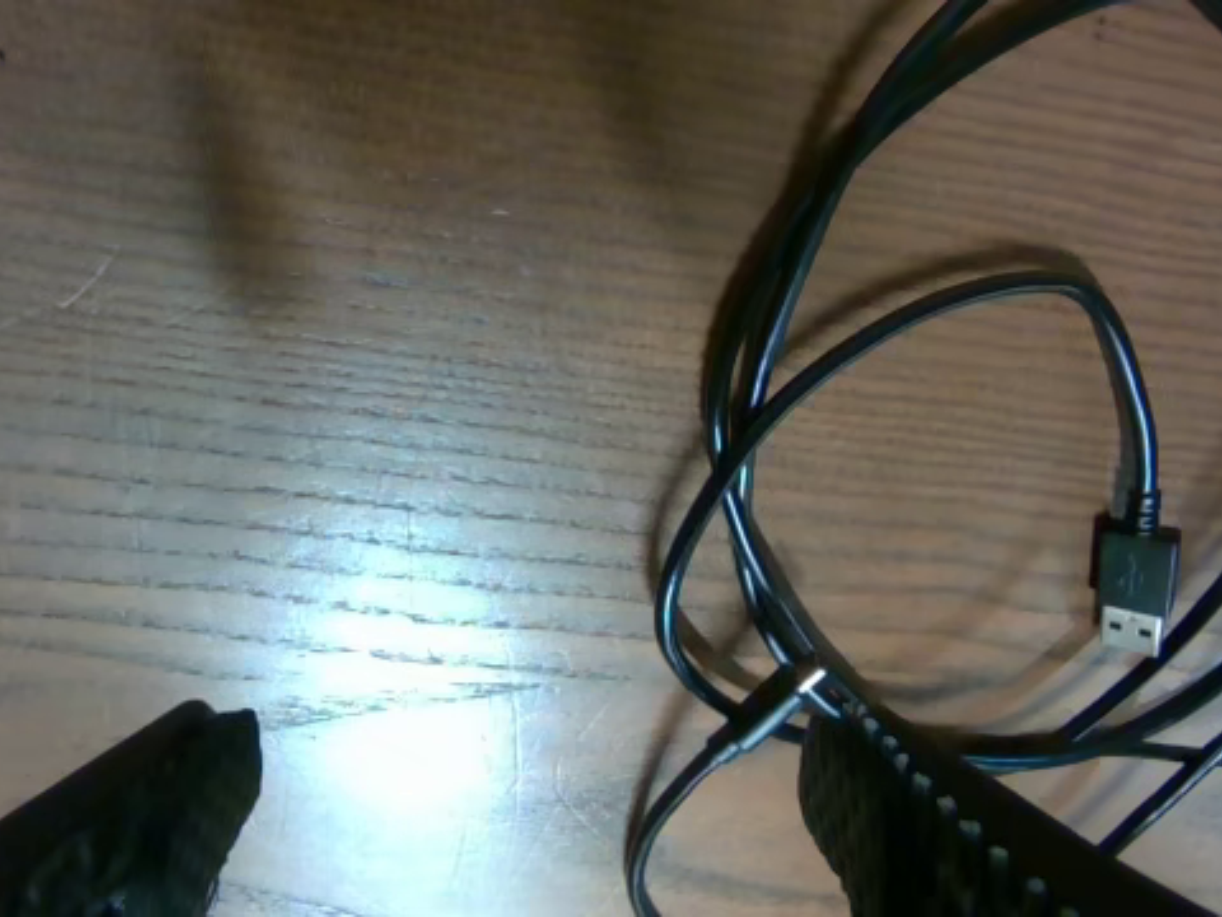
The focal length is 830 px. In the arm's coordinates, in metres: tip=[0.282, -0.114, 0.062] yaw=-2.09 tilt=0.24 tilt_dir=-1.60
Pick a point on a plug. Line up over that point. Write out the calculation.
Plug: at (1136, 556)
Going straight down, the gripper lands at: (453, 505)
Error right in the picture ≈ 0.158 m
Error up in the picture ≈ -0.020 m
Picture right, in the arm's axes = (cos(yaw), sin(yaw)) = (cos(-2.09), sin(-2.09)) = (-0.496, -0.868)
Picture up, in the arm's axes = (-sin(yaw), cos(yaw)) = (0.868, -0.496)
Move = error right × picture right + error up × picture up = 0.158 × (-0.496, -0.868) + (-0.020) × (0.868, -0.496) = (-0.096, -0.127) m
New position = tip + move = (0.282, -0.114) + (-0.096, -0.127) = (0.186, -0.241) m
Distance to move = √((-0.096)² + (-0.127)²) = 0.159 m
Lined up before moving (within 0.02 m)? 0.159 ≥ 0.02, so no
